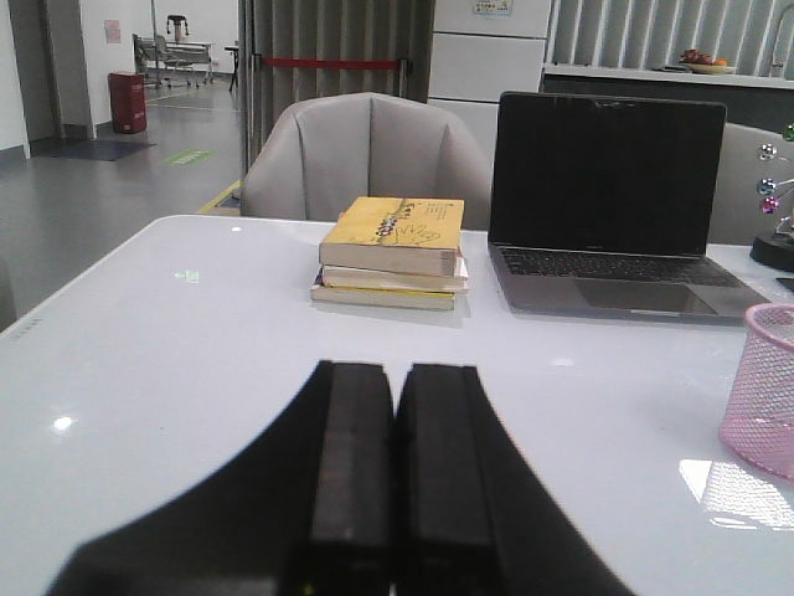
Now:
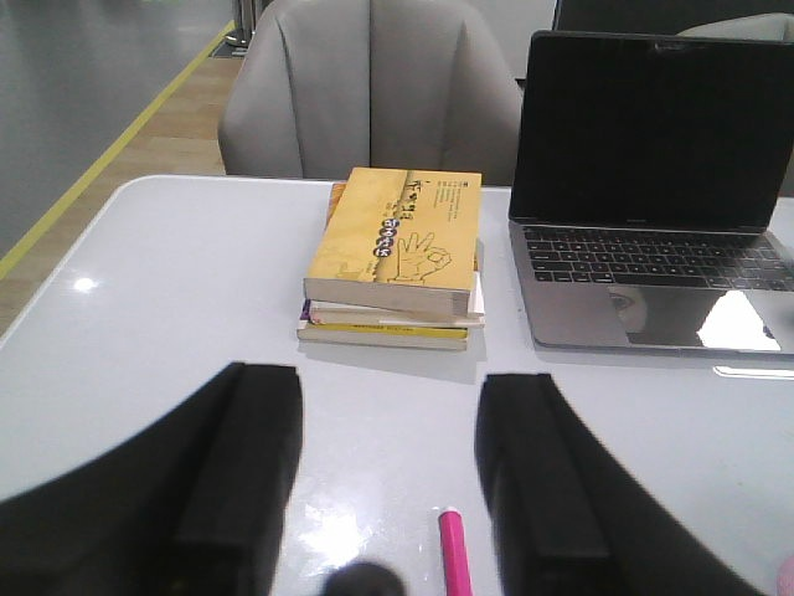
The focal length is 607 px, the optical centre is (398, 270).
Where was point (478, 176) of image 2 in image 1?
[461, 202]
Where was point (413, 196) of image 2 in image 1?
[408, 209]
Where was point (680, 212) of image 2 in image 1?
[631, 240]
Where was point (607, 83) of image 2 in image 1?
[561, 130]
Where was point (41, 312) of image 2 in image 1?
[90, 280]
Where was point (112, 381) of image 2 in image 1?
[152, 317]
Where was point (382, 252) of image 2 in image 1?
[383, 233]
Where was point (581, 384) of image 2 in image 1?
[551, 331]
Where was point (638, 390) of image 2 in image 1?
[599, 335]
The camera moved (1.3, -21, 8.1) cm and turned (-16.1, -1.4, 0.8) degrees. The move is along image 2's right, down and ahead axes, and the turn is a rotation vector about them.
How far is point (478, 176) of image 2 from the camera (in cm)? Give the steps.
In image 1: (461, 202)
Lens distortion: small
Corrected for the turn = (461, 202) rotated by (16.1, 1.4, -0.8) degrees = (479, 17)
Parallax in y = 17 - 176 = -159 px
Pixels from centre = 17 - 270 = -253 px
Depth = (focal length * move down - pixels from centre * move ahead) / parallax = (607 * (-21) - (-253) * 8.1) / (-159) = (-12747 - (-2049.3)) / (-159) = -10697.7 / (-159) = 67.3 cm
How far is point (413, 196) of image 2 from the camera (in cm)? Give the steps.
In image 1: (408, 209)
Lens distortion: small
Corrected for the turn = (408, 209) rotated by (16.1, 1.4, -0.8) degrees = (422, 26)
Parallax in y = 26 - 196 = -170 px
Pixels from centre = 26 - 270 = -244 px
Depth = (focal length * move down - pixels from centre * move ahead) / parallax = (607 * (-21) - (-244) * 8.1) / (-170) = (-12747 - (-1976.4)) / (-170) = -10770.6 / (-170) = 63.4 cm
